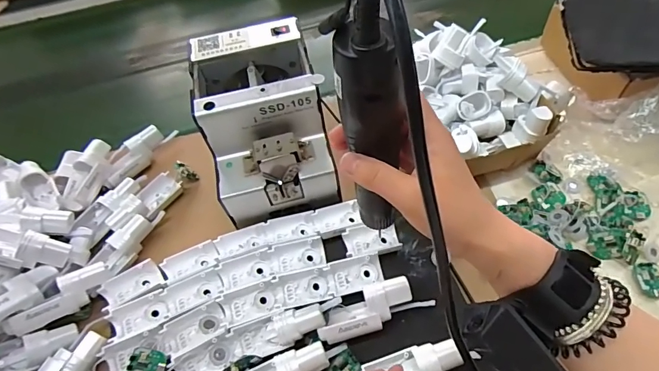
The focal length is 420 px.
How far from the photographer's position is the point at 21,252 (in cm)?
42.6

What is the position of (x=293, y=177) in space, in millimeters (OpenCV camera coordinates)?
(-37, -8, 442)

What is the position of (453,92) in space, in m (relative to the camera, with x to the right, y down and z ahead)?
(0.154, -0.115, 0.511)

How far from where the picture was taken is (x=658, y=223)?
44.7 centimetres

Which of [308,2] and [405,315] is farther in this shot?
[308,2]

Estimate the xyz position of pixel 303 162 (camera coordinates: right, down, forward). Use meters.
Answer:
(-0.027, -0.024, 0.444)

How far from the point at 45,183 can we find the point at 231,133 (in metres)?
0.247

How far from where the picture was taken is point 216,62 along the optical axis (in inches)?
18.45

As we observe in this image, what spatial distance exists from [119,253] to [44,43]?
0.614 m

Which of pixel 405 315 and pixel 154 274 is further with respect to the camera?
pixel 154 274

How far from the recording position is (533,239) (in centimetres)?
26.4

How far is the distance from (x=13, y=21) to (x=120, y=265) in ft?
2.098

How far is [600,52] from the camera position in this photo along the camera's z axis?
0.443 meters

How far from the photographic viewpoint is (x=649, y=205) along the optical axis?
0.453m

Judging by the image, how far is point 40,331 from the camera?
42.1cm

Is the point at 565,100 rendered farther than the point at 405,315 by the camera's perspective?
Yes

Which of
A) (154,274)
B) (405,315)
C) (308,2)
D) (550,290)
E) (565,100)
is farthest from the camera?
(308,2)

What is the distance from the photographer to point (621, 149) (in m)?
0.486

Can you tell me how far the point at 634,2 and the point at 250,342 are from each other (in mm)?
571

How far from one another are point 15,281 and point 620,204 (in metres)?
0.637

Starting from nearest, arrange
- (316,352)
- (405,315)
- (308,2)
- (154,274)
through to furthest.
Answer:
(316,352), (405,315), (154,274), (308,2)

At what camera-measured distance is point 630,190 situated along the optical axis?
0.466 metres

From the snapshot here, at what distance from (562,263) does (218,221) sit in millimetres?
404
